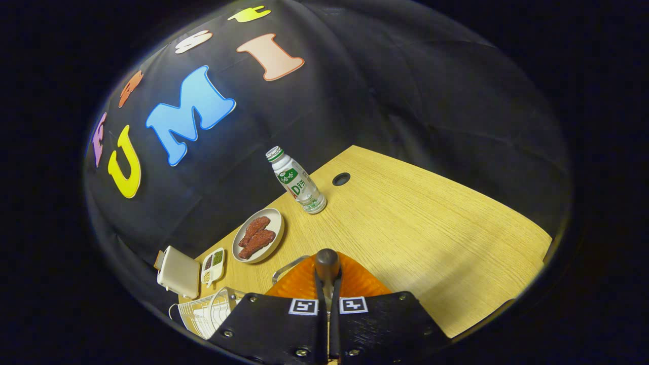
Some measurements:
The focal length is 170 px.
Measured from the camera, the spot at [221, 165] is 48.1 cm away.
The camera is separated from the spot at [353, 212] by 33.9 cm.
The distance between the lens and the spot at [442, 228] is 20.8 cm.
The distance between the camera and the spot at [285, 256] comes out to 33.0 cm.
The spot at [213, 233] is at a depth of 54.4 cm.
